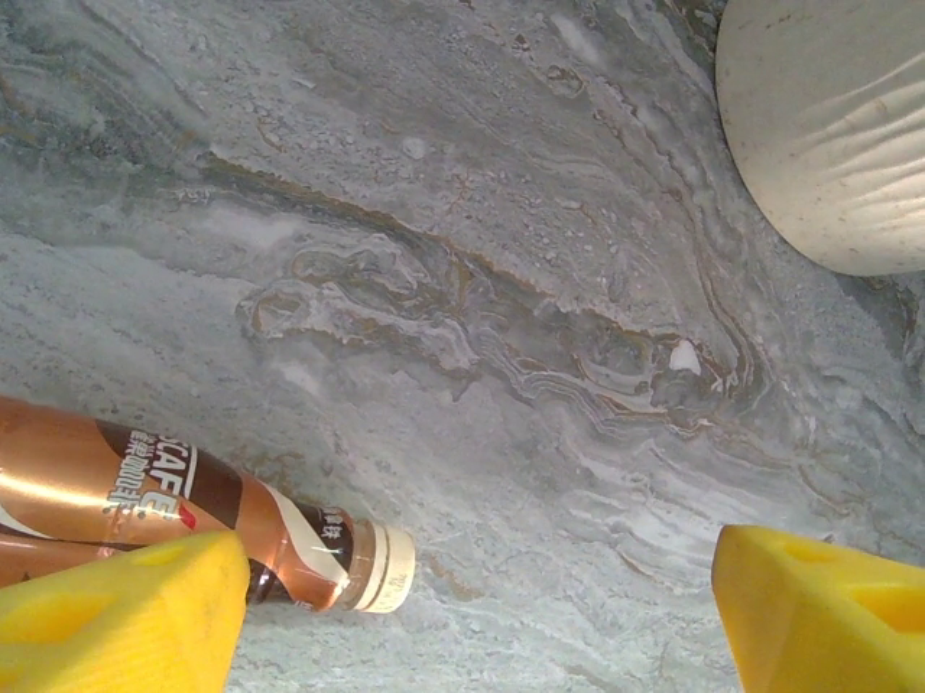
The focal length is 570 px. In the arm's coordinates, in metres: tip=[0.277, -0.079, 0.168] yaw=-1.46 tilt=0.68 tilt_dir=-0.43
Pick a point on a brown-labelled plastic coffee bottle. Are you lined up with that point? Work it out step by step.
Brown-labelled plastic coffee bottle: at (94, 490)
Where the gripper would land if lowered straight down: (334, 473)
Gap right in the picture ≈ -0.075 m
Gap up in the picture ≈ 0.003 m
Picture right, in the arm's axes = (cos(yaw), sin(yaw)) = (cos(-1.46), sin(-1.46)) = (0.111, -0.994)
Picture up, in the arm's axes = (-sin(yaw), cos(yaw)) = (0.994, 0.111)
Move = gap right * picture right + gap up * picture up = -0.075 * (0.111, -0.994) + 0.003 * (0.994, 0.111) = (-0.005, 0.075) m
New position = tip + move = (0.277, -0.079) + (-0.005, 0.075) = (0.272, -0.004) m
Distance to move = sqrt((-0.005)^2 + 0.075^2) = 0.075 m
Lined up (within 0.02 m)? 0.075 >= 0.02, so no
